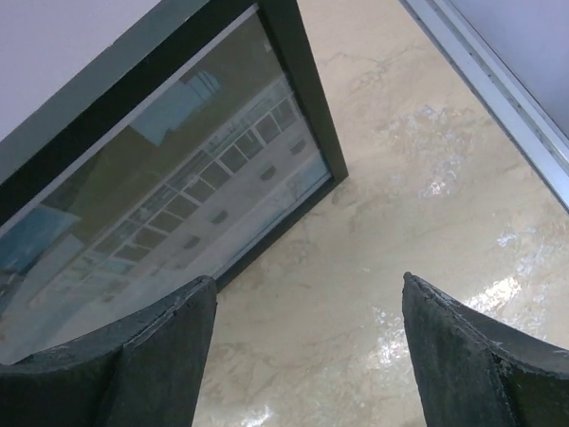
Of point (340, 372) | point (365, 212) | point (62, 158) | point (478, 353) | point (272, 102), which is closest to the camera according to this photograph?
point (478, 353)

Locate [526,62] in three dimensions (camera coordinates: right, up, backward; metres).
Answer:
(0.288, 0.180, -0.468)

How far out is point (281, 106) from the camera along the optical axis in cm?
29.8

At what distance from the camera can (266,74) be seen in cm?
26.0

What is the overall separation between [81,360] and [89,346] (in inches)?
0.51

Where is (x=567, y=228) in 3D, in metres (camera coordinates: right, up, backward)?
(0.283, -0.015, -0.391)

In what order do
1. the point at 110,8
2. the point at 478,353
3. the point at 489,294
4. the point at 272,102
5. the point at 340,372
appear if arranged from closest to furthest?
the point at 478,353 → the point at 272,102 → the point at 489,294 → the point at 340,372 → the point at 110,8

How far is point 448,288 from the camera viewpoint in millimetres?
415

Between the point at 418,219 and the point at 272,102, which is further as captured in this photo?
the point at 418,219

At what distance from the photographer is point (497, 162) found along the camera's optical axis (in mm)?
438

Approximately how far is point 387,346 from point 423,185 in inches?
7.18

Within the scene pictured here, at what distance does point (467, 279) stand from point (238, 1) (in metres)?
0.343

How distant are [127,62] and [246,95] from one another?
3.44 inches

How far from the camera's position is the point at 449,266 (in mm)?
422

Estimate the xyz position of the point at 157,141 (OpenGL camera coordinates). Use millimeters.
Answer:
(-72, 41, -241)

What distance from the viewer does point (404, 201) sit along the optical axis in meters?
0.463

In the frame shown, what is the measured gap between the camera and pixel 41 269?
0.831 ft

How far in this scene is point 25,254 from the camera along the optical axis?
0.233 metres

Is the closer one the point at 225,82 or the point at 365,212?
the point at 225,82

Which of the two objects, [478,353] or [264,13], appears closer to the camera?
[478,353]

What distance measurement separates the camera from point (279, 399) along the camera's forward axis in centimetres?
44.4

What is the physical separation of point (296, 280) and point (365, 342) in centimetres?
10.6
